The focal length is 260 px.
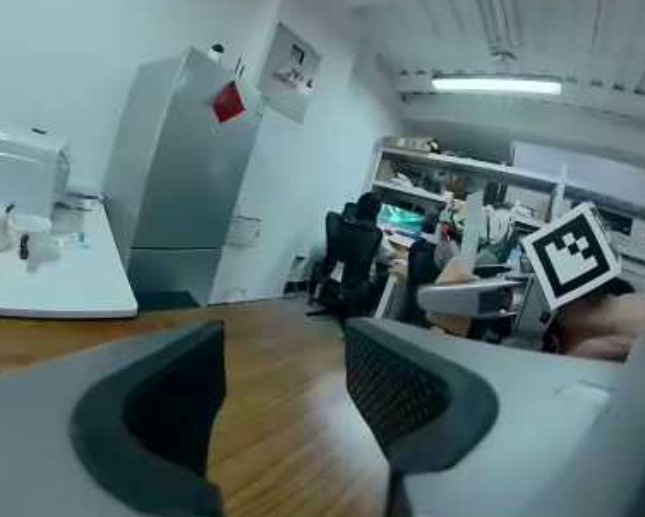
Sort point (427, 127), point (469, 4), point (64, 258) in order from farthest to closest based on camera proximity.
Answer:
point (427, 127) → point (469, 4) → point (64, 258)

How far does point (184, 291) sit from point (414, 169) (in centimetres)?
324.3

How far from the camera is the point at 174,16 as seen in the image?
902mm

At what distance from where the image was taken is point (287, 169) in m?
1.94

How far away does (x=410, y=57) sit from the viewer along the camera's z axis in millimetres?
2581

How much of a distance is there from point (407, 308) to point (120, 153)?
5.464 ft

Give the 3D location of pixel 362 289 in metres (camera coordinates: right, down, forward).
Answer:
(0.340, 0.263, 2.245)

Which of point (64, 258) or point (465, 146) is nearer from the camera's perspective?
point (64, 258)

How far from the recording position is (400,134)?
357.7 centimetres

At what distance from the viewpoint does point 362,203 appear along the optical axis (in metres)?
2.21

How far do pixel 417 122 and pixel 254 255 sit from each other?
10.456 feet

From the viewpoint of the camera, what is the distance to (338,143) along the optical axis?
8.041 feet

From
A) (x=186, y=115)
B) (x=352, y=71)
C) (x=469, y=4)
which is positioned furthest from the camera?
(x=352, y=71)

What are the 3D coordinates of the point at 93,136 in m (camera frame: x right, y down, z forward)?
(-1.187, -0.585, 0.927)

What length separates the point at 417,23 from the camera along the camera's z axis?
1.93 m

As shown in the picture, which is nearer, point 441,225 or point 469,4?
point 441,225

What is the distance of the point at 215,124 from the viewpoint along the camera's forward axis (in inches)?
37.67

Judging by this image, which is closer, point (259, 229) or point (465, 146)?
point (259, 229)

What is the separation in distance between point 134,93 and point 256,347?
1.31m

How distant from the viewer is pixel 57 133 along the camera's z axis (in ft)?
2.57

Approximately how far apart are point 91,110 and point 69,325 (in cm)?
122.7

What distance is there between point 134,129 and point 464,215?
5.146 ft

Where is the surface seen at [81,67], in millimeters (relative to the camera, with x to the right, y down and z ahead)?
(-1187, -895, 716)
